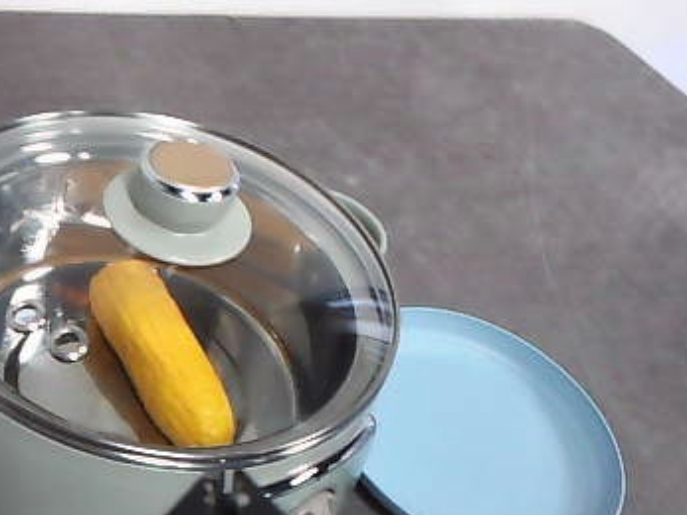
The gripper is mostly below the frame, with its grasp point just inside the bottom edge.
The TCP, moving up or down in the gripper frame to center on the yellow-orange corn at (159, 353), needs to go 10.4 cm down.
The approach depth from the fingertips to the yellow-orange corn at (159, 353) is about 30.5 cm.
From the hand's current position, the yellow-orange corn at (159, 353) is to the left.
